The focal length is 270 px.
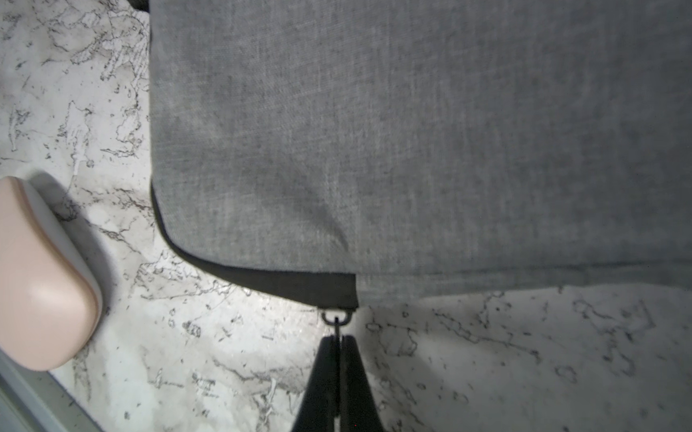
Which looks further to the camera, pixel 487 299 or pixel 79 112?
pixel 79 112

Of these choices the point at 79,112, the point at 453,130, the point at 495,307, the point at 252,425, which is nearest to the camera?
the point at 453,130

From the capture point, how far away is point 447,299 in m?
0.106

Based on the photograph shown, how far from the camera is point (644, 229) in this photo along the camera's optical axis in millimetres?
79

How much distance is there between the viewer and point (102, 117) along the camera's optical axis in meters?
0.160

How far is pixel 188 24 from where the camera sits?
10.8 centimetres

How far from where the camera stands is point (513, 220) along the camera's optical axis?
0.083m

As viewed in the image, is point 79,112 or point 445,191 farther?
point 79,112

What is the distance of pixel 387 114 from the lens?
0.085 m

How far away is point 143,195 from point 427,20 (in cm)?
15.9

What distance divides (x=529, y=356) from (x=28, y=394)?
263 millimetres

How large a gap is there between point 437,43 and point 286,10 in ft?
0.183

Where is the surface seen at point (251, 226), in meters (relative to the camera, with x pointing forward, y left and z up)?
(0.103, 0.036, -0.003)

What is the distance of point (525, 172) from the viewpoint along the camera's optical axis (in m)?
0.078

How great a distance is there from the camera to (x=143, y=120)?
5.96 inches

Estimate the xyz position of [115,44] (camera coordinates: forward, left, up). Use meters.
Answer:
(0.163, 0.145, 0.101)

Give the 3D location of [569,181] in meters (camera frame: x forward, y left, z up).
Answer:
(0.077, -0.063, 0.009)

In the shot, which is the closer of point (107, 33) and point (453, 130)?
point (453, 130)

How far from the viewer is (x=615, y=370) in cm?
9.3

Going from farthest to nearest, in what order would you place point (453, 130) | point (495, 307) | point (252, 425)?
point (252, 425), point (495, 307), point (453, 130)

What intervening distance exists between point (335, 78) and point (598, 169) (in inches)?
3.20

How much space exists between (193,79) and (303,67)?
50mm

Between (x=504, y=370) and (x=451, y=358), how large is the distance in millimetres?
18
